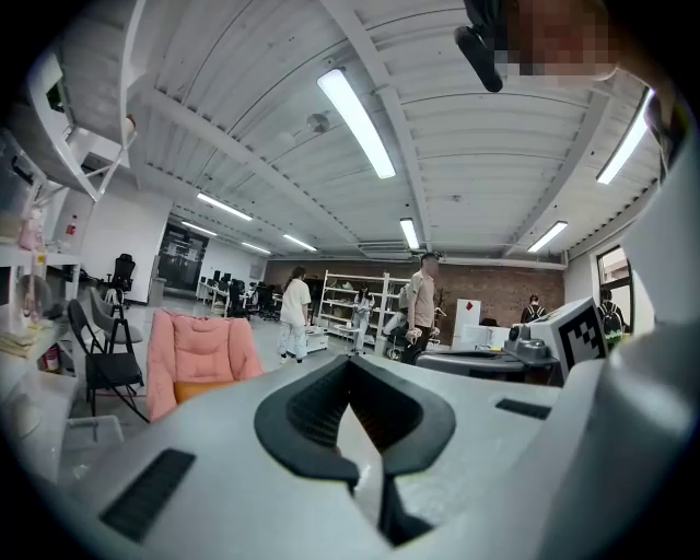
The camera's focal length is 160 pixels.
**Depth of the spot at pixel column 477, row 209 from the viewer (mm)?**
2282

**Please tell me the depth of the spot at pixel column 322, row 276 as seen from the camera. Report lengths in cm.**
594.2

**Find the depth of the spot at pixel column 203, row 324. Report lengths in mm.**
840

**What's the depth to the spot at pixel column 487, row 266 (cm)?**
366.2

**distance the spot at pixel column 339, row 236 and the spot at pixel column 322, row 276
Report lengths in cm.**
180.9

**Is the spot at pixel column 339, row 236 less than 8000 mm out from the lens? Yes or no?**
Yes.

